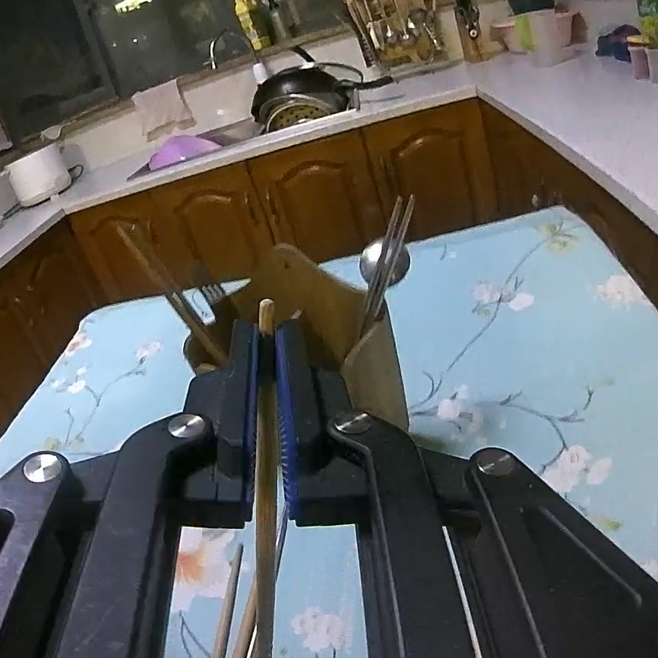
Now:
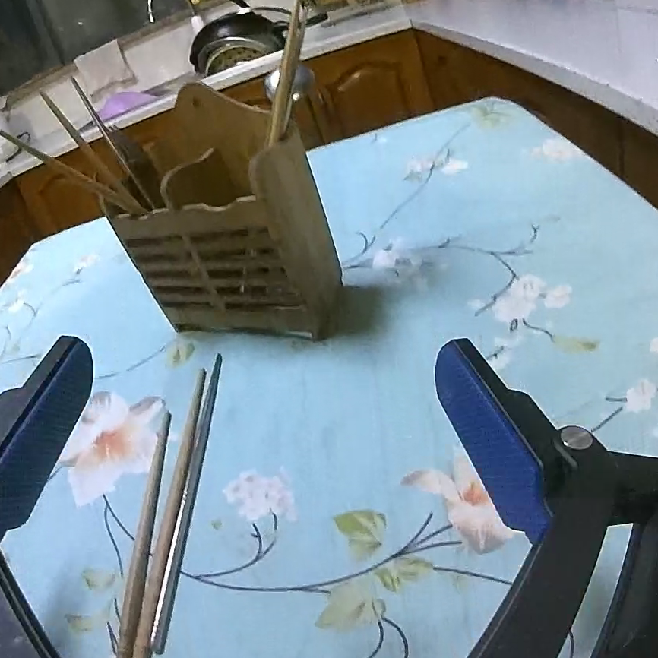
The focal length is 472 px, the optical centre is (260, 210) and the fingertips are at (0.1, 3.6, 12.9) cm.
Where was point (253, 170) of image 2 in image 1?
[349, 361]
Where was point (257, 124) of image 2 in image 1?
[347, 295]
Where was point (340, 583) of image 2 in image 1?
out of view
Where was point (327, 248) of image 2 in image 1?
[400, 407]
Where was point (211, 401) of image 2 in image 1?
[281, 541]
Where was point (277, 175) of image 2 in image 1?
[368, 362]
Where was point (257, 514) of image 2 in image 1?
[319, 647]
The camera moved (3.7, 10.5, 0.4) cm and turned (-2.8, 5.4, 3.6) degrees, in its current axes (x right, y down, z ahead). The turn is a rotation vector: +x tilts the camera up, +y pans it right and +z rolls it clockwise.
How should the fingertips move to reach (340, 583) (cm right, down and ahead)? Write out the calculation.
Same point in image 1: out of view, so can't triangulate
Estimated depth ≈ 16.3 cm
Right of the camera ≈ 3.7 cm
Down from the camera ≈ 17.1 cm
Offset = (right, down, depth) - fingertips = (3.7, 17.1, 16.3) - (0.1, 3.6, 12.9) = (3.6, 13.5, 3.4) cm
If I closed now, would that point be between the fingertips? no
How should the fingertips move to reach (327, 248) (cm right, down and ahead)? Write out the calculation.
Same point in image 1: (400, 407)
Lens distortion: too large to triangulate
Estimated depth ≈ 34.4 cm
Right of the camera = (x - centre x) × depth / focal length = (327 - 260) × 34.4 / 472 = 4.9 cm
Down from the camera = (y - centre y) × depth / focal length = (248 - 210) × 34.4 / 472 = 2.8 cm
Offset = (right, down, depth) - fingertips = (4.9, 2.8, 34.4) - (0.1, 3.6, 12.9) = (4.8, -0.8, 21.5) cm
If I closed now, would that point be between the fingertips? no
